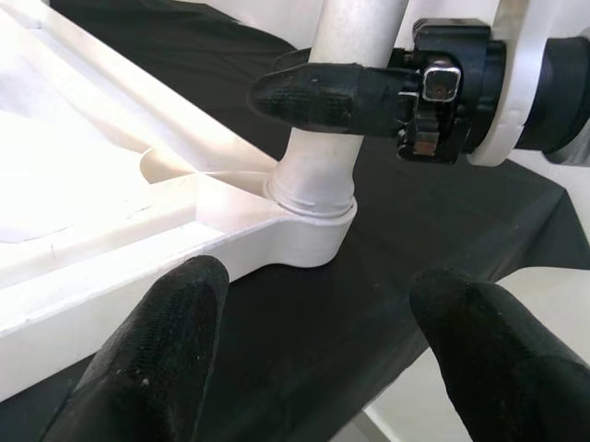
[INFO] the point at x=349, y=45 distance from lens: 167 millimetres.
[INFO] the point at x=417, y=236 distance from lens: 333 millimetres.
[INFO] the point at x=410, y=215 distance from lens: 358 millimetres.
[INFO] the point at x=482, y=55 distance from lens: 140 millimetres.
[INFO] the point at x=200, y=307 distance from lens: 79 millimetres.
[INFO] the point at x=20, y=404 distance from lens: 153 millimetres.
